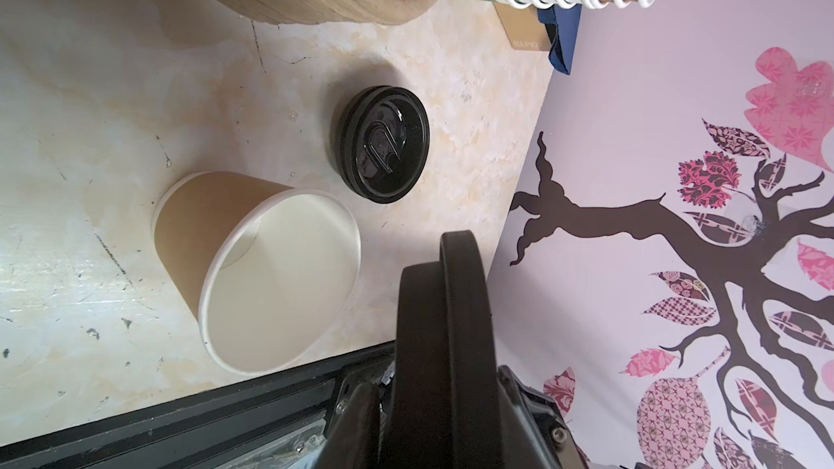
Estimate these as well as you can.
forward distance from the fingertips along the gripper's pointing direction to the round black lid at x=383, y=146 (millimeters) = 238
forward reach from the gripper tips to the lidless paper cup at x=260, y=276 (millimeters) = 127
the lidless paper cup at x=260, y=276 sideways correction (millimeters; use signs: + is right) = -105
sideways move to the round black lid at x=383, y=146 (millimeters; count right as positive) = -33
